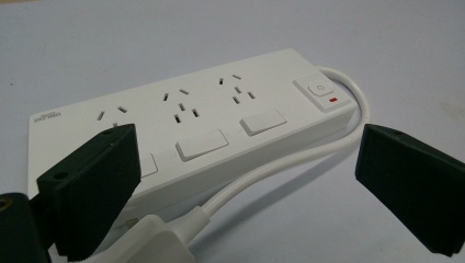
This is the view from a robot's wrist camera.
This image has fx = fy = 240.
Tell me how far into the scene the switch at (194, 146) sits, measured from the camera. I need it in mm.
142 mm, roughly.

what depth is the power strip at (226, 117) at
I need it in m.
Estimated at 0.159 m.

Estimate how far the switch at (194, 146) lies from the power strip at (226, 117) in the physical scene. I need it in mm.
Around 31 mm, point to point.

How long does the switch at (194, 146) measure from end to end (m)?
Best guess, 0.029 m.

